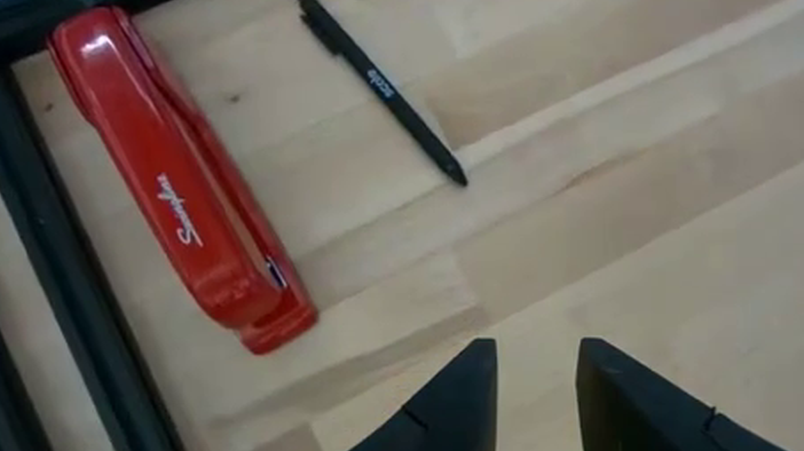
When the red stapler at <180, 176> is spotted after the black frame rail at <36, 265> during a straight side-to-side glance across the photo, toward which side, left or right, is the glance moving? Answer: Right
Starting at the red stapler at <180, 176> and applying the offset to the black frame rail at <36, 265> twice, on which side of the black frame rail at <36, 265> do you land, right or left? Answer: Left
